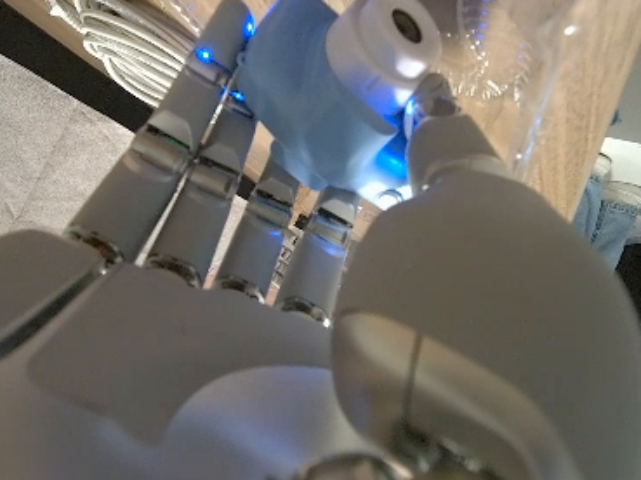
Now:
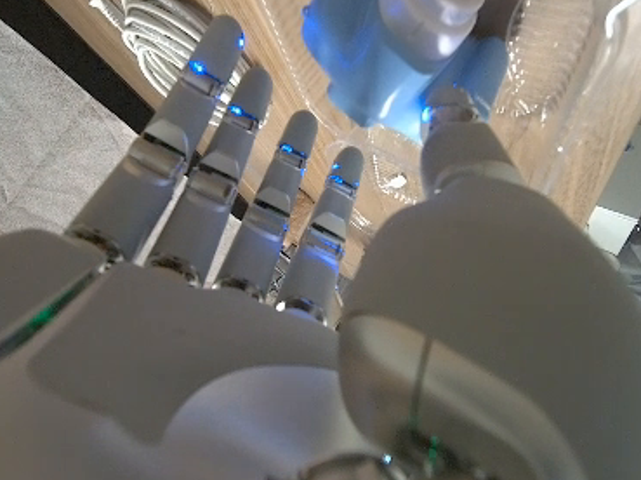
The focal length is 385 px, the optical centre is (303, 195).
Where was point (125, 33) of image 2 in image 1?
[86, 43]
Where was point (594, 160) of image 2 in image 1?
[580, 136]
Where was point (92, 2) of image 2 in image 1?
[53, 11]
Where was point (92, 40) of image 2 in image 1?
[69, 45]
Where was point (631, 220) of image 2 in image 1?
out of view
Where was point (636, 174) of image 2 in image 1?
out of view
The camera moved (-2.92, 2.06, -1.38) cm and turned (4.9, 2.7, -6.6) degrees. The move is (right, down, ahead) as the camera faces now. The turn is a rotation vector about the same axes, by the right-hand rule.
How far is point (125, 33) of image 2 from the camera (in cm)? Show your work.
Same point in image 1: (86, 43)
Lens distortion: small, but non-square pixels can throw off triangulation
Estimated depth ≈ 34.6 cm
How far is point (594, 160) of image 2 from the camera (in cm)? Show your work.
Same point in image 1: (580, 136)
Lens distortion: small
Without the rotation = (580, 136) rotated by (-4.9, -2.7, 6.6) degrees = (555, 200)
Parallax in y = 200 - 160 = 40 px
Pixels from centre = 200 - 195 = 5 px
Depth = (focal length × move down - pixels from centre × move ahead) / parallax = (385 × 2.06 - 5 × (-1.38)) / 40 = (793.1 - (-6.9)) / 40 = 800 / 40 = 20.0 cm
